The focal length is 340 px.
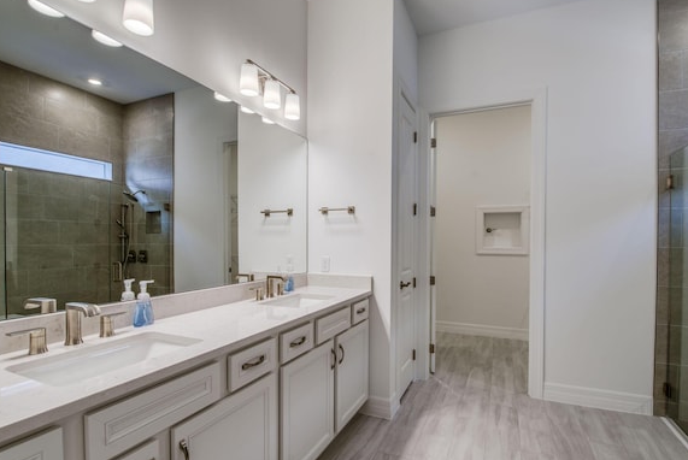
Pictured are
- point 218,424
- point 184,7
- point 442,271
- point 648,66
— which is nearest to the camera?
point 218,424

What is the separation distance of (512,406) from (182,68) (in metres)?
3.04

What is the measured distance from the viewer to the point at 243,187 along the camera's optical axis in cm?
215

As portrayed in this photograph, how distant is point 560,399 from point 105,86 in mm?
3428

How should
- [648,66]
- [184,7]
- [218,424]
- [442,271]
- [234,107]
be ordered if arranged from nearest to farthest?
[218,424] < [184,7] < [234,107] < [648,66] < [442,271]

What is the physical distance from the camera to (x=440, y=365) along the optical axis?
130 inches

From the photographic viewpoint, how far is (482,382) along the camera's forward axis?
9.48 ft

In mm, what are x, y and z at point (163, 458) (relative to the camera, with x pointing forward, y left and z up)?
(975, 514, -653)

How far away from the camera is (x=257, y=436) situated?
4.31 ft

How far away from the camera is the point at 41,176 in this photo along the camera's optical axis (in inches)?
47.9

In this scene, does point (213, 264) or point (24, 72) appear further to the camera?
point (213, 264)

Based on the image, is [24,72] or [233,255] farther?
[233,255]

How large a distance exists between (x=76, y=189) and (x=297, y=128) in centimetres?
153

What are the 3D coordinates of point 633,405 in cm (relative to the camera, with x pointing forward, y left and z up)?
(235, -211, -128)

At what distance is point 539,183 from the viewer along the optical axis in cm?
264

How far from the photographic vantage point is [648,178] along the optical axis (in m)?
2.39

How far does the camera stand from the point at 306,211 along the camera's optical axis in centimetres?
262

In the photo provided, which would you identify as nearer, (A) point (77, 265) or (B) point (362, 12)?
(A) point (77, 265)

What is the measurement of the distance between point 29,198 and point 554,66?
130 inches

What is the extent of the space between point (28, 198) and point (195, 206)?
694 mm

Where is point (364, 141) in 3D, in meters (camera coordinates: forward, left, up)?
(2.43, -0.15, 0.63)

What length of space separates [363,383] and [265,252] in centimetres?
110

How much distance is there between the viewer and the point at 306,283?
8.42 feet
